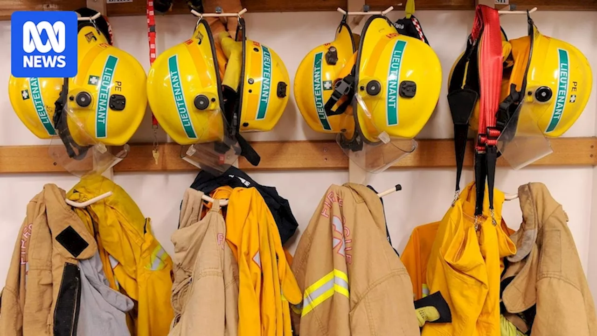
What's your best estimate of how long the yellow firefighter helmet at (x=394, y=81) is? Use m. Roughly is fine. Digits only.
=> 0.3
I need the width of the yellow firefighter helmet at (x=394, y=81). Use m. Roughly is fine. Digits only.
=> 0.2
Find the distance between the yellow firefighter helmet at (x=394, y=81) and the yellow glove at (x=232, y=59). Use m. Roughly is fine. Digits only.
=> 0.4
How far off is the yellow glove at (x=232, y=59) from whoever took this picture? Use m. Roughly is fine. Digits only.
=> 1.4
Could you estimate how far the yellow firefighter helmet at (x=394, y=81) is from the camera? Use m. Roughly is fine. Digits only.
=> 1.4
